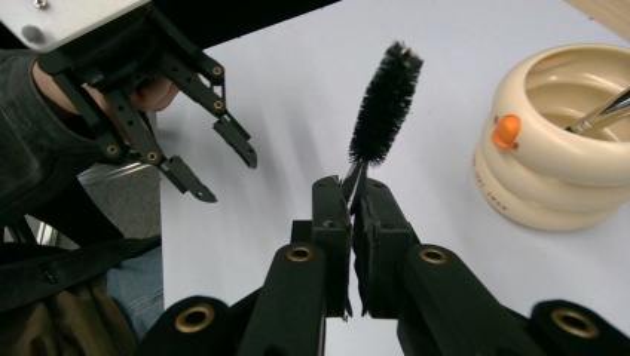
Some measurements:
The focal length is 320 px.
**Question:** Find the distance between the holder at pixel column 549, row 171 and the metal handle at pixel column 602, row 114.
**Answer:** 5.6 centimeters

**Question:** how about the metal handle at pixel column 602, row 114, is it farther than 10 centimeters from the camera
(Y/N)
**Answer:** Y

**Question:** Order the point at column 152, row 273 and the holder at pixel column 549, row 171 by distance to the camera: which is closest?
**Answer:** the holder at pixel column 549, row 171

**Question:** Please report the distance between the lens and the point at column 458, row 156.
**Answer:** 29.5 centimeters

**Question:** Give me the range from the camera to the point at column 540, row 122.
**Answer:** 18.4 centimeters

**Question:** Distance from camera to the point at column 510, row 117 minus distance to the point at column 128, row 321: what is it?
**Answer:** -16.8 centimeters

